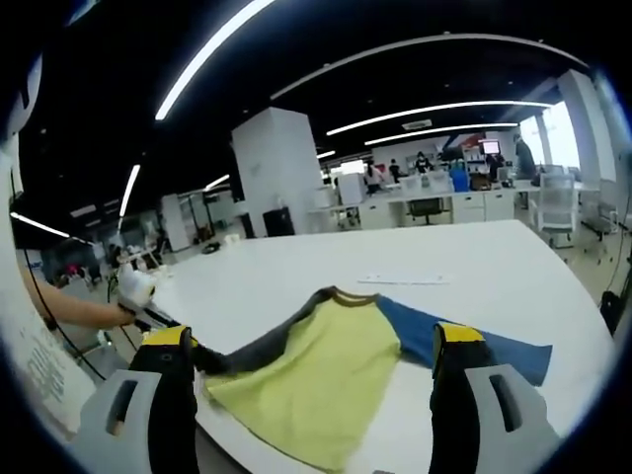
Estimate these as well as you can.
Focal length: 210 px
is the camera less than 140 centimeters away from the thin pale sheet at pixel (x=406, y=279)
yes
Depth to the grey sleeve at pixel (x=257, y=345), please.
It's 39.6 centimeters away.
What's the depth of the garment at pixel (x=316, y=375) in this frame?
Estimated at 30.8 centimeters.
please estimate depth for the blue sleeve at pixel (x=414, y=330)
Depth: 35.5 centimeters.
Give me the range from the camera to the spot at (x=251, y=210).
Looks like 359.3 centimeters.
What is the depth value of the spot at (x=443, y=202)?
It's about 287.0 centimeters away.
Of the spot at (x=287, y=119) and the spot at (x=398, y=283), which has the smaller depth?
the spot at (x=398, y=283)
